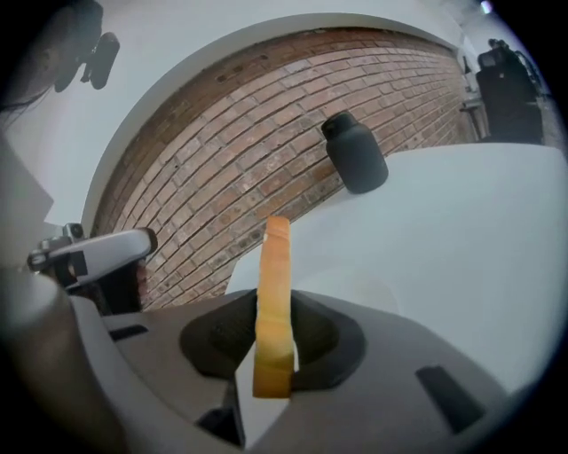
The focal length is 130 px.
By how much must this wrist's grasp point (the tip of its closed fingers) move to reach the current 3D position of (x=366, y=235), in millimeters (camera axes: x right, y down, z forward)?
(158, -37, 109)

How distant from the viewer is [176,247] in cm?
48.4

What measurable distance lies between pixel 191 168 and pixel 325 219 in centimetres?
48.7

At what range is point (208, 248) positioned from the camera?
0.50 meters

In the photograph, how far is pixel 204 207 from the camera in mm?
452

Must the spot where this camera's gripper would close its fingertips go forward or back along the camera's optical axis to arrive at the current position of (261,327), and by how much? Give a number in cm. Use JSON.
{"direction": "back", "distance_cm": 2.4}

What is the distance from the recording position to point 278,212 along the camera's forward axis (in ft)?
1.57

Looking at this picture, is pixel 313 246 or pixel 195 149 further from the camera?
pixel 195 149

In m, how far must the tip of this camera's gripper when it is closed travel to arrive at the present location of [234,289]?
0.28

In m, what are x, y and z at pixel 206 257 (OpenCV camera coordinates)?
(-0.309, 0.130, 0.507)

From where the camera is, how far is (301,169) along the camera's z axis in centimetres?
44.4

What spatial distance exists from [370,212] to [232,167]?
0.43 meters

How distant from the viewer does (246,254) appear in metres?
0.51

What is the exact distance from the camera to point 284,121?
39.3 centimetres

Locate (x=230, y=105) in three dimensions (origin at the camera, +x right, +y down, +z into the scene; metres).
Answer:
(-0.178, -0.422, 0.359)

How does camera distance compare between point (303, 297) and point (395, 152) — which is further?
point (395, 152)

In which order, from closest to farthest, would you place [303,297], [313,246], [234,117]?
1. [303,297]
2. [313,246]
3. [234,117]

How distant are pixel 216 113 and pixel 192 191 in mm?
296

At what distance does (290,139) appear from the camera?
0.41 m

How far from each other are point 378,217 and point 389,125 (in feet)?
1.78

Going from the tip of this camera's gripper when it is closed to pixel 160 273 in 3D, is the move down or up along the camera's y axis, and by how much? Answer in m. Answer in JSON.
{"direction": "down", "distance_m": 0.183}

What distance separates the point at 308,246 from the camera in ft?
1.01

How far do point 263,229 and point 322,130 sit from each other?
0.37 metres

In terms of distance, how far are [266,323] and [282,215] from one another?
41.4cm

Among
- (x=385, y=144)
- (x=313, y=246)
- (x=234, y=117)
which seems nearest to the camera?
(x=313, y=246)

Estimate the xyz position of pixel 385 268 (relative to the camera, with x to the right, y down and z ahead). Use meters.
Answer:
(0.136, 0.055, 0.145)

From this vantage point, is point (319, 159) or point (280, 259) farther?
point (319, 159)
